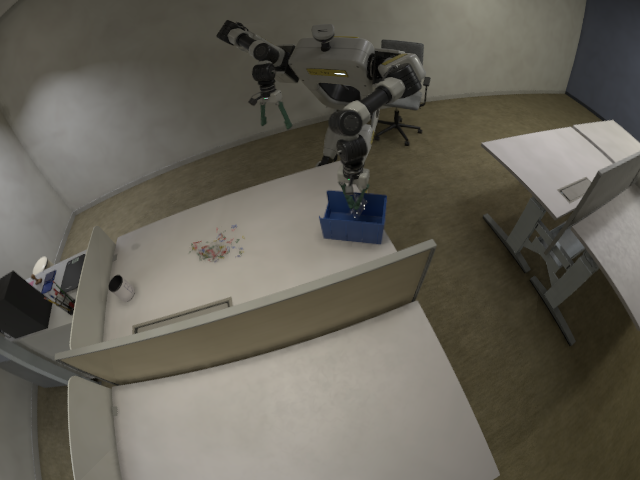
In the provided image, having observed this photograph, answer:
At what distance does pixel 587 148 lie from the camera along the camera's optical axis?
153.1 cm

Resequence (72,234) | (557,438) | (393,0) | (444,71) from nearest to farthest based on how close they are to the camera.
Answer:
(557,438), (393,0), (72,234), (444,71)

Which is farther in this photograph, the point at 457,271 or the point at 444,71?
the point at 444,71

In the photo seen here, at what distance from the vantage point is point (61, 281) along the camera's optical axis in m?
1.049

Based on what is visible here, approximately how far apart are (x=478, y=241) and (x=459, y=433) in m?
1.541

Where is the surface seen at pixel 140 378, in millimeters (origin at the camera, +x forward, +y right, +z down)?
(863, -714, 551)

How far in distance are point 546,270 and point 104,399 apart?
2.728m

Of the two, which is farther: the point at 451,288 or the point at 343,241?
the point at 451,288

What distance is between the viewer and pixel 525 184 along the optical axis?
4.393ft

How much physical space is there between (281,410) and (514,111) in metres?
4.414

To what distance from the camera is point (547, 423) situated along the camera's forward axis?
1.014m

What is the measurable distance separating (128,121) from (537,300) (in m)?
3.972

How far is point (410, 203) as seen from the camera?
2.163 metres

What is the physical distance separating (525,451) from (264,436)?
4.831 ft

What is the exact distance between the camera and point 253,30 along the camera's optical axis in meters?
2.092

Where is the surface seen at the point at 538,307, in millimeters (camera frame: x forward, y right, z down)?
(1474, 1491, 461)

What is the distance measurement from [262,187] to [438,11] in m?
3.054

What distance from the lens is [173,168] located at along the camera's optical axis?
291.4 cm

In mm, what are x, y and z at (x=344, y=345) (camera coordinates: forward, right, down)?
(893, 82, 353)

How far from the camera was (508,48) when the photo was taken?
2778 millimetres

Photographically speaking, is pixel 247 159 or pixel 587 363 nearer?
pixel 587 363

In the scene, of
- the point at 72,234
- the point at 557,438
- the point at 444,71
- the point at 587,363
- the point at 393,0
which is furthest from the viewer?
the point at 444,71

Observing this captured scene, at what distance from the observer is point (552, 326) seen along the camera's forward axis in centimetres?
137.0
